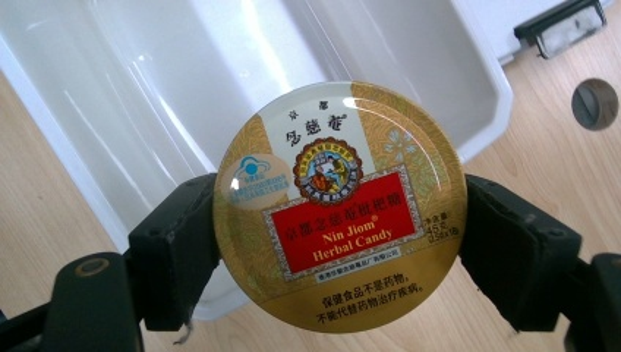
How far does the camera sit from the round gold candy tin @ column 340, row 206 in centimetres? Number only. 7.9
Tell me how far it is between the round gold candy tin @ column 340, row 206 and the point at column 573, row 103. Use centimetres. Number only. 32.5
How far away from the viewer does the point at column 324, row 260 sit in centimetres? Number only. 8.1
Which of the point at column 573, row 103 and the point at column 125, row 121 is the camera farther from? point at column 573, row 103
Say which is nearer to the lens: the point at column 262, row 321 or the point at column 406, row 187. point at column 406, row 187
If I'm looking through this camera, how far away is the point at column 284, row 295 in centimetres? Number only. 8.2
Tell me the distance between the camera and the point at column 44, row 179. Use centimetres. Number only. 23.3
